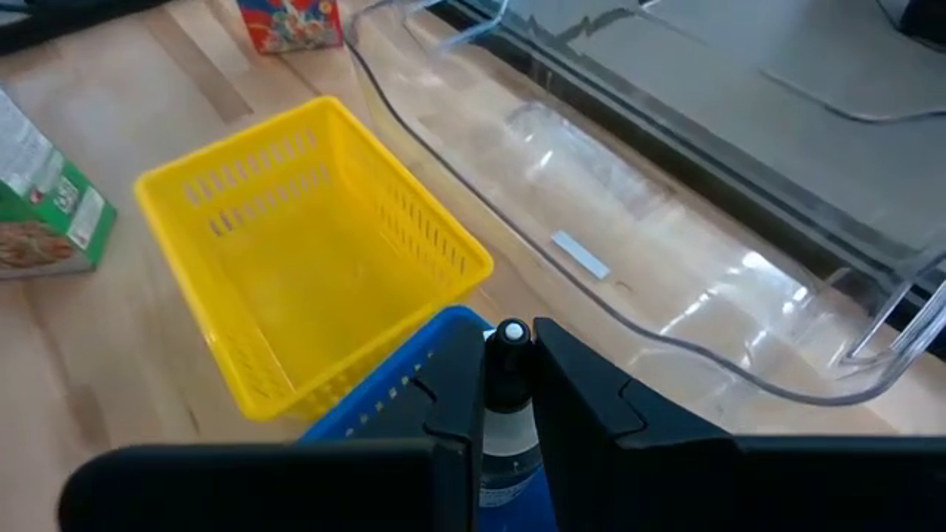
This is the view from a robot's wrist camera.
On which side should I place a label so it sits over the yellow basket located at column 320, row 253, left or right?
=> Left.
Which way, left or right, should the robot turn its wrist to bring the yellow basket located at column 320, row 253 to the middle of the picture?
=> Left.
